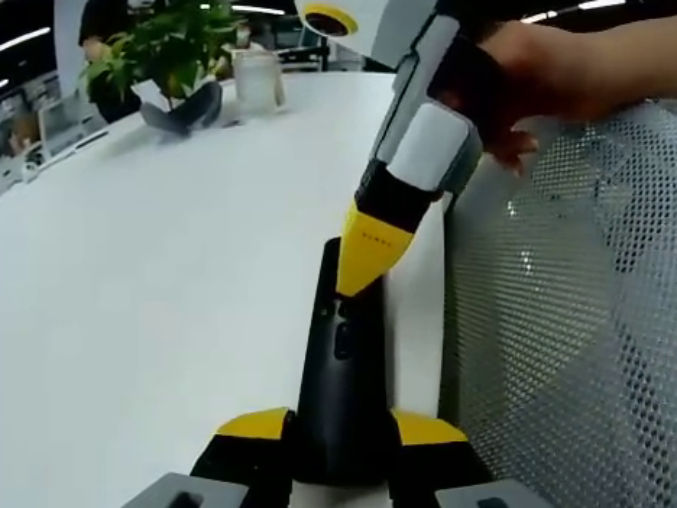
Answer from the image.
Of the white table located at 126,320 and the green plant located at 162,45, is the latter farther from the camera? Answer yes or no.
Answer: Yes
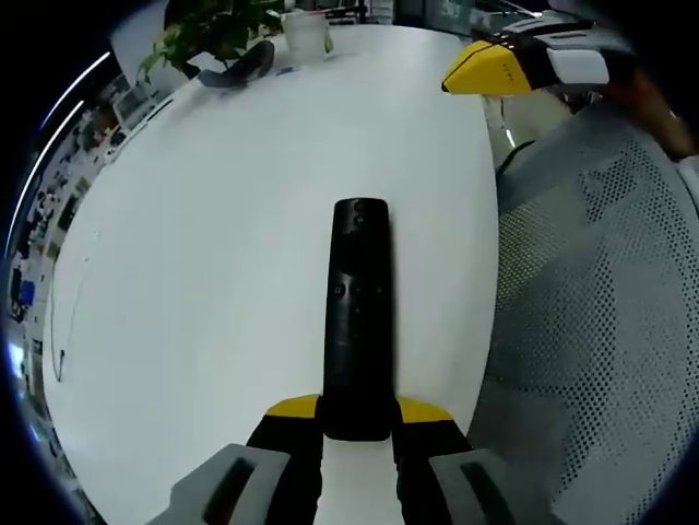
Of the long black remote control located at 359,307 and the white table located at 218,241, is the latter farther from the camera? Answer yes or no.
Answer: Yes
